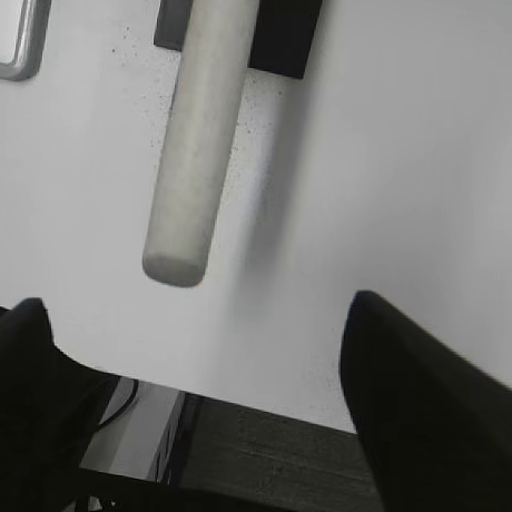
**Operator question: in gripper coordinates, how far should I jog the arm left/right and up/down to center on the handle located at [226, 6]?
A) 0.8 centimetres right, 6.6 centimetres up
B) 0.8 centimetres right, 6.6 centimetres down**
A

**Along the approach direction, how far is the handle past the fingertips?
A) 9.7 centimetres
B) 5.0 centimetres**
B

